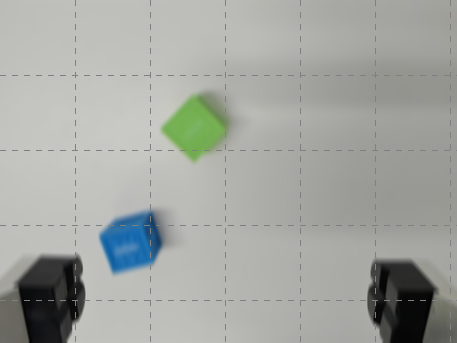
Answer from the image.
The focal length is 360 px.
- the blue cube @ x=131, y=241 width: 7.4 centimetres
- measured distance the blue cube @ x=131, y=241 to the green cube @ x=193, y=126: 16.0 centimetres
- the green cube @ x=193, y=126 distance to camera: 40.9 centimetres
